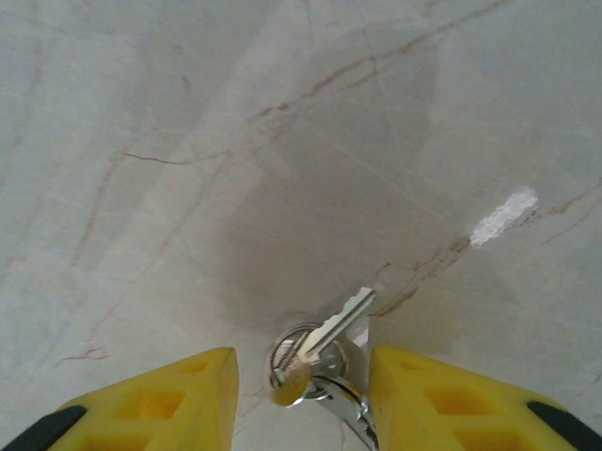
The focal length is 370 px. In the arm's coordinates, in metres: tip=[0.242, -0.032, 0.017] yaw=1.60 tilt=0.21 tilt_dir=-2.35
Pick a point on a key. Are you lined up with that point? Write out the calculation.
Key: pixel (330, 330)
Spot straight below the gripper: (302, 365)
Error right in the image ~ 0.006 m
Error up in the image ~ 0.011 m
Image right, in the arm's axes = (cos(yaw), sin(yaw)) = (cos(1.60), sin(1.60)) = (-0.029, 1.000)
Image up, in the arm's axes = (-sin(yaw), cos(yaw)) = (-1.000, -0.029)
Move = error right * image right + error up * image up = 0.006 * (-0.029, 1.000) + 0.011 * (-1.000, -0.029) = (-0.011, 0.006) m
Target = tip + move = (0.242, -0.032) + (-0.011, 0.006) = (0.231, -0.026) m
Length of the move = sqrt((-0.011)**2 + 0.006**2) = 0.013 m
Lined up (within 0.02 m)? 0.013 < 0.02, so yes
